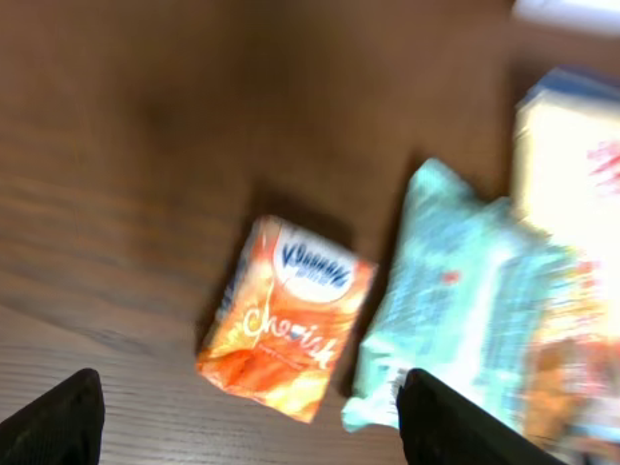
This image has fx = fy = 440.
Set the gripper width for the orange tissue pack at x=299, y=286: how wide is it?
Roughly 0.054 m
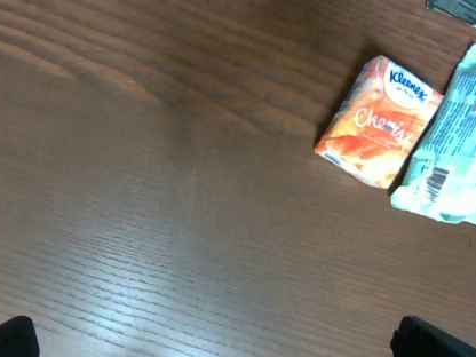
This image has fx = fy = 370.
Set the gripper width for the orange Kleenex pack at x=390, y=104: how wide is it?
Roughly 0.053 m
